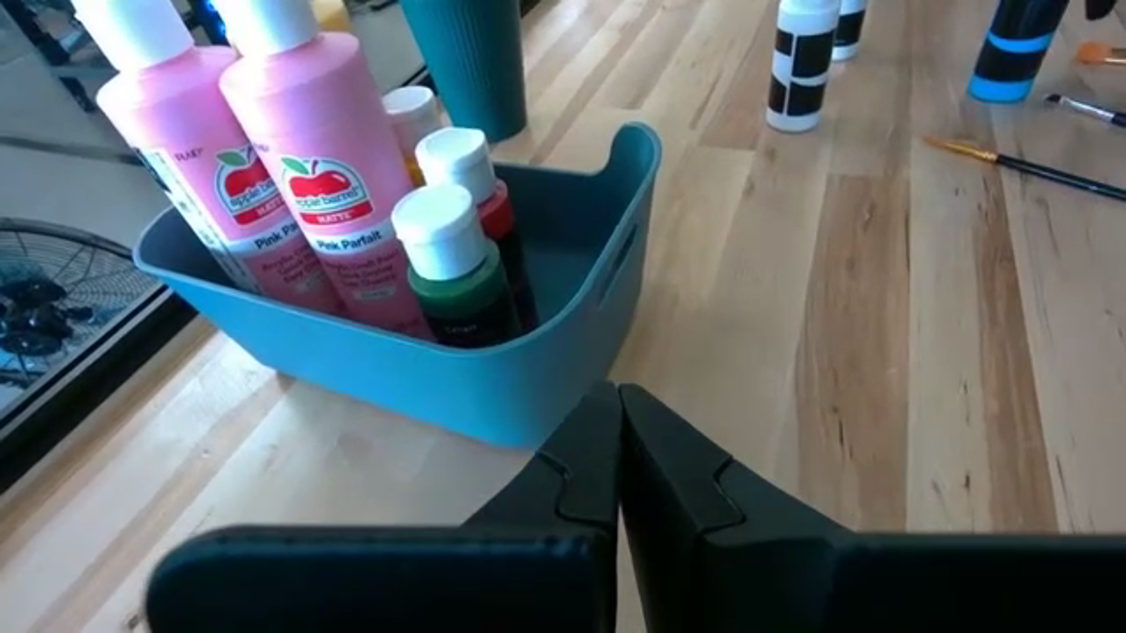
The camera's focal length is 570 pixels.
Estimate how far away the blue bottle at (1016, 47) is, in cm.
32.4
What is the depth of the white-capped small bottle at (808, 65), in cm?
32.8
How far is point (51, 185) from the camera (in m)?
2.566
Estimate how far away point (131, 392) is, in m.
0.291
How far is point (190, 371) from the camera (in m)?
0.295
